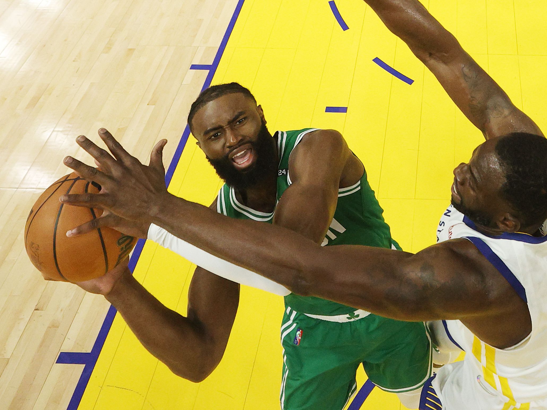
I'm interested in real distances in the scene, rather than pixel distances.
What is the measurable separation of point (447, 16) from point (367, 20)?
0.84 m

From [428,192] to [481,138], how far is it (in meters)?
0.77

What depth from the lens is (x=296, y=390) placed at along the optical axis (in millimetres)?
3004

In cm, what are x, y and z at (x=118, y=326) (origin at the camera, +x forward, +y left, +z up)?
(423, 106, -84)

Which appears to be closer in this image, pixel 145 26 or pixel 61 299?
pixel 61 299

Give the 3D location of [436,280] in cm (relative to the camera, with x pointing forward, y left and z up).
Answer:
(200, -55, -25)

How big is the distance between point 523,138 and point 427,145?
301 centimetres

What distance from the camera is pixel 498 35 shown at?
5.97m

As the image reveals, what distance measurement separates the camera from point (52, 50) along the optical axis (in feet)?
22.3

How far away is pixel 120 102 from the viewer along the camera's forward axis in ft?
19.7

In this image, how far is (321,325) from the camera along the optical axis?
2967 millimetres

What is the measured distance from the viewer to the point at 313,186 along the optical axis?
2.52 m

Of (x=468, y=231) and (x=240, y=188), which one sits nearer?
(x=468, y=231)

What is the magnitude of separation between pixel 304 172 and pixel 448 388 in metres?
1.30

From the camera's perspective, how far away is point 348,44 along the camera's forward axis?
6097 millimetres

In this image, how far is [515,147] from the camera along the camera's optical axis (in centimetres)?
204

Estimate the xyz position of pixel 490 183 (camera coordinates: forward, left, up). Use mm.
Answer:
(2061, -748, 75)

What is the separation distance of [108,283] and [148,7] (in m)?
5.40

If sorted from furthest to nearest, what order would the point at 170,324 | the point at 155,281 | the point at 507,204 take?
the point at 155,281 → the point at 170,324 → the point at 507,204

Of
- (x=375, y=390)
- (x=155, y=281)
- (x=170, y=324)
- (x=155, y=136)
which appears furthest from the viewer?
(x=155, y=136)

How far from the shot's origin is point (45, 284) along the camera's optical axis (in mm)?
4598

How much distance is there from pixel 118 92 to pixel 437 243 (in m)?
4.70

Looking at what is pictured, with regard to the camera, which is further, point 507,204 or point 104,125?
point 104,125
